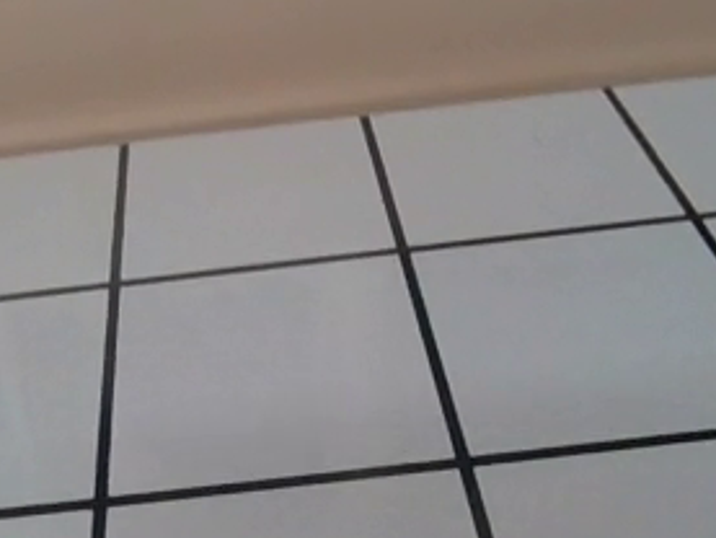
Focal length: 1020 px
Q1. In this picture, how far from the camera is the spot at (463, 221)? Round it.
A1. 37 cm.

Q2. In this picture, how far from the camera is the spot at (329, 143)? Round it.
A2. 42 cm.

Q3. In this picture, how far from the camera is the spot at (526, 404)? Round it.
A3. 30 cm.

